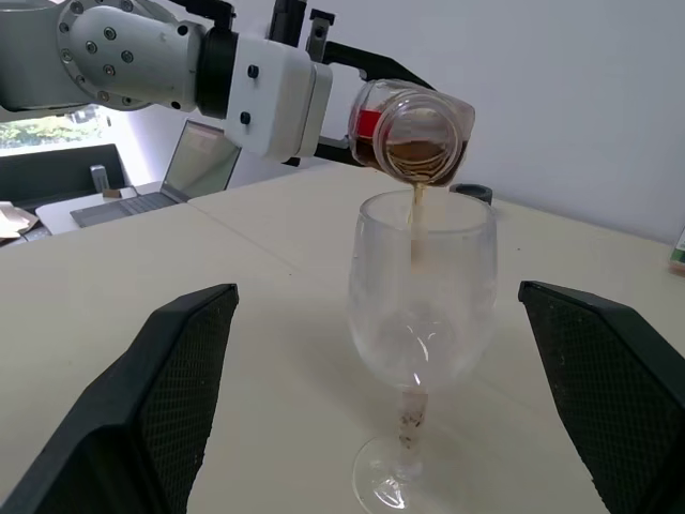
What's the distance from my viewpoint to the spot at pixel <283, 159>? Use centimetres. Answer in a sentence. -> The z-distance from the camera to the spot at pixel <283, 159> is 19.2 cm.
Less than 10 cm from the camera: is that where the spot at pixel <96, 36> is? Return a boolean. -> false
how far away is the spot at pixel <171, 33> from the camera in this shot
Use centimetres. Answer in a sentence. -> In camera coordinates, the spot at pixel <171, 33> has a depth of 20.5 cm.
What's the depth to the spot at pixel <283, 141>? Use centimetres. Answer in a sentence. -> The spot at pixel <283, 141> is at a depth of 18.5 cm.
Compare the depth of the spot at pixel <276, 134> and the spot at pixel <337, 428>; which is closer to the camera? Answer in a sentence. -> Comparing how far the spot at pixel <276, 134> and the spot at pixel <337, 428> are from the camera, the nearer is the spot at pixel <276, 134>.
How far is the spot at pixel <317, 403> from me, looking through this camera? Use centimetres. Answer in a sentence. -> Relative to the camera, the spot at pixel <317, 403> sits at a depth of 30.8 cm.
